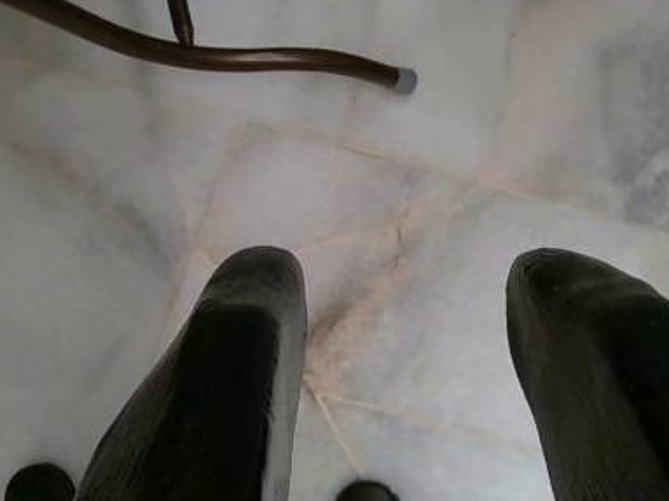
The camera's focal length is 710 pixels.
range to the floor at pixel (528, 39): 743 mm
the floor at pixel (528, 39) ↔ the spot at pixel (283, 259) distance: 718 mm
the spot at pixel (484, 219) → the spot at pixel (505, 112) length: 115 mm
